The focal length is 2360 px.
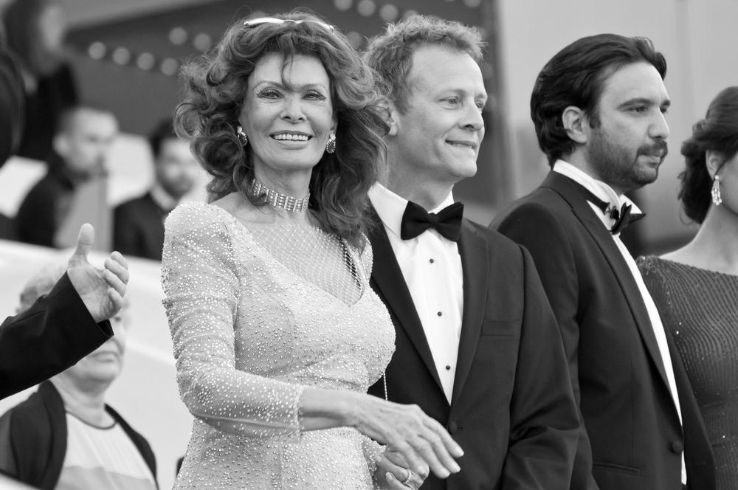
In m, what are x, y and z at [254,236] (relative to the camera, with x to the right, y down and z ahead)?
(-0.26, -0.02, 5.31)

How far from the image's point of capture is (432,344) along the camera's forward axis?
236 inches

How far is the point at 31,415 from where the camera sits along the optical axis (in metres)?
7.48

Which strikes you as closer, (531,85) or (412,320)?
(412,320)

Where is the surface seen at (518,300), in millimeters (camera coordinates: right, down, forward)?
(392, 146, 6187)

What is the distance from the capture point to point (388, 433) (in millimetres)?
4488

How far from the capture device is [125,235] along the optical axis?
14.3 meters

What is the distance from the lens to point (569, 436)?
592cm

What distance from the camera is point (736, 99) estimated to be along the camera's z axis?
313 inches

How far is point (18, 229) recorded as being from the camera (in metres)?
13.3

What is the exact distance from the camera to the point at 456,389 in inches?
229

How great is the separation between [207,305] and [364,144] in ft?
3.70

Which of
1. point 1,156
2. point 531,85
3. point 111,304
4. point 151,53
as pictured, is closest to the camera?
point 111,304

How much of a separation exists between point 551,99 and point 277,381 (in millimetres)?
3133

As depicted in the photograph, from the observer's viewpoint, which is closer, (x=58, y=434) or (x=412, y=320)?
(x=412, y=320)

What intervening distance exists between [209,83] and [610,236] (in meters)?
1.92

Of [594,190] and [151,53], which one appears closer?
[594,190]

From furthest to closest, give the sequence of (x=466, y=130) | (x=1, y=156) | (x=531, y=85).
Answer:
1. (x=531, y=85)
2. (x=1, y=156)
3. (x=466, y=130)

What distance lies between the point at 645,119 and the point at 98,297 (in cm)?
273

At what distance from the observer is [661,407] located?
22.2 feet

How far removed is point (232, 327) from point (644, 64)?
3.06 m

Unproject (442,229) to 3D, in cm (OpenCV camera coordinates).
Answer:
(20, -4, 631)

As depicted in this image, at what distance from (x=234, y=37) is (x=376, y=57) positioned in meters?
1.52
